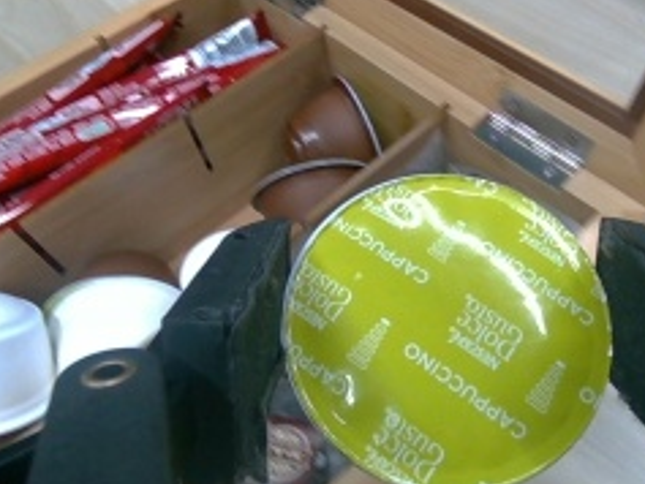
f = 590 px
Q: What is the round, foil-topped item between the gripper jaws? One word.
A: Capsule
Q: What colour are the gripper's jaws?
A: Black or very dark green
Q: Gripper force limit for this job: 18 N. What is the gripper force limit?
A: 18 N
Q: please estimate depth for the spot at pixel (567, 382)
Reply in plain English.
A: 8.1cm or so.
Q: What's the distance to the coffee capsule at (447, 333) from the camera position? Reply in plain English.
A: It's 8.4cm away.
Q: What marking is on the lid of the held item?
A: White Dolce Gusto and Cappuccino lettering
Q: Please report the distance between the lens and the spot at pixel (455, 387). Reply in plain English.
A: 8.3cm from the camera.
